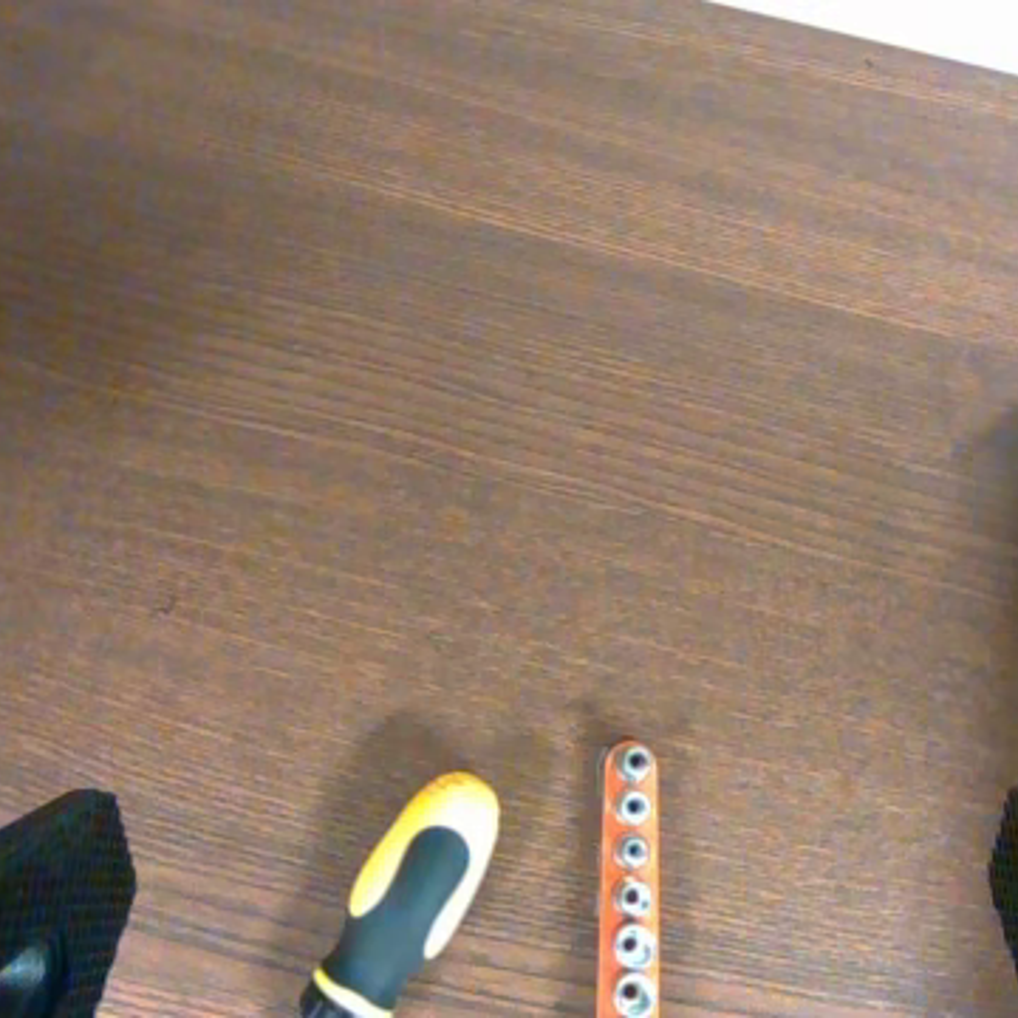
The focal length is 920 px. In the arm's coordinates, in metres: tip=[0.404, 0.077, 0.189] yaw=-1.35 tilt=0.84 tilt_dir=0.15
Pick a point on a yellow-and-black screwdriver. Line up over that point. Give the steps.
Yellow-and-black screwdriver: pixel (417, 880)
Where the gripper would land: (518, 861)
Gap right in the picture: about -0.028 m
Gap up in the picture: about -0.005 m
Picture right, in the arm's axes = (cos(yaw), sin(yaw)) = (cos(-1.35), sin(-1.35)) = (0.219, -0.976)
Picture up, in the arm's axes = (-sin(yaw), cos(yaw)) = (0.976, 0.219)
Move = gap right * picture right + gap up * picture up = -0.028 * (0.219, -0.976) + (-0.005) * (0.976, 0.219) = (-0.011, 0.026) m
Goal = tip + move = (0.404, 0.077) + (-0.011, 0.026) = (0.393, 0.103) m
Length of the move = sqrt((-0.011)^2 + 0.026^2) = 0.028 m
Lined up already (within 0.02 m)? 0.028 >= 0.02, so no
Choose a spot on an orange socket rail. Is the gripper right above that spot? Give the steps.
Orange socket rail: pixel (632, 767)
Where the gripper would land: (518, 861)
Gap right in the picture: about 0.033 m
Gap up in the picture: about 0.027 m
Picture right, in the arm's axes = (cos(yaw), sin(yaw)) = (cos(-1.35), sin(-1.35)) = (0.219, -0.976)
Picture up, in the arm's axes = (-sin(yaw), cos(yaw)) = (0.976, 0.219)
Move = gap right * picture right + gap up * picture up = 0.033 * (0.219, -0.976) + 0.027 * (0.976, 0.219) = (0.034, -0.026) m
Goal = tip + move = (0.404, 0.077) + (0.034, -0.026) = (0.438, 0.051) m
Length of the move = sqrt(0.034^2 + (-0.026)^2) = 0.043 m
Lined up (within 0.02 m)? 0.043 >= 0.02, so no
